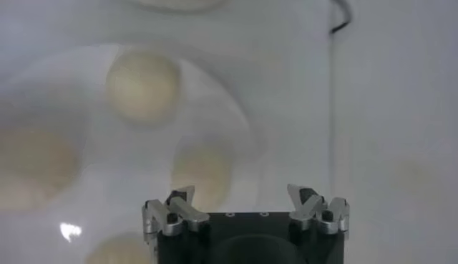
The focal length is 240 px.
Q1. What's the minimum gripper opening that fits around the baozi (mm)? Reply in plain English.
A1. The true width of the baozi is 90 mm.

